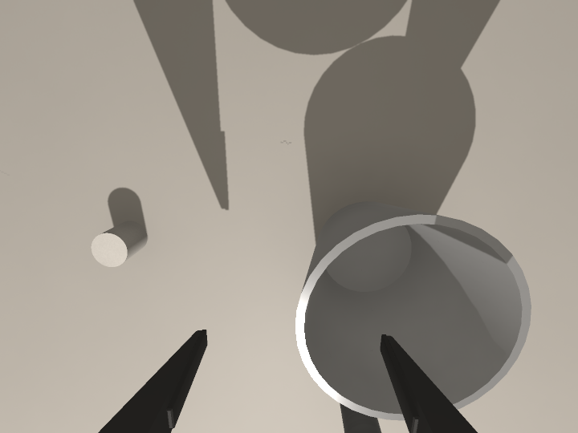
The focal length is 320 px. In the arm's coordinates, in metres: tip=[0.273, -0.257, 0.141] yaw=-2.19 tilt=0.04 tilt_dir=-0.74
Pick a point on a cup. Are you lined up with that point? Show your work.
Cup: at (412, 301)
Where the gripper would land: (294, 279)
Error right in the picture ~ 0.061 m
Error up in the picture ~ 0.001 m
Picture right, in the arm's axes = (cos(yaw), sin(yaw)) = (cos(-2.19), sin(-2.19)) = (-0.580, -0.814)
Picture up, in the arm's axes = (-sin(yaw), cos(yaw)) = (0.814, -0.580)
Move = error right * picture right + error up * picture up = 0.061 * (-0.580, -0.814) + 0.001 * (0.814, -0.580) = (-0.035, -0.050) m
Target = tip + move = (0.273, -0.257) + (-0.035, -0.050) = (0.238, -0.307) m
Length of the move = sqrt((-0.035)**2 + (-0.050)**2) = 0.061 m
Lined up (within 0.02 m)? 0.061 >= 0.02, so no
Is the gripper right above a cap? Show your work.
Cap: at (119, 244)
Where the gripper would land: (294, 279)
Error right in the picture ~ -0.088 m
Error up in the picture ~ 0.028 m
Picture right, in the arm's axes = (cos(yaw), sin(yaw)) = (cos(-2.19), sin(-2.19)) = (-0.580, -0.814)
Picture up, in the arm's axes = (-sin(yaw), cos(yaw)) = (0.814, -0.580)
Move = error right * picture right + error up * picture up = -0.088 * (-0.580, -0.814) + 0.028 * (0.814, -0.580) = (0.074, 0.055) m
Target = tip + move = (0.273, -0.257) + (0.074, 0.055) = (0.347, -0.202) m
Length of the move = sqrt(0.074**2 + 0.055**2) = 0.092 m
Lined up (within 0.02 m)? 0.092 >= 0.02, so no
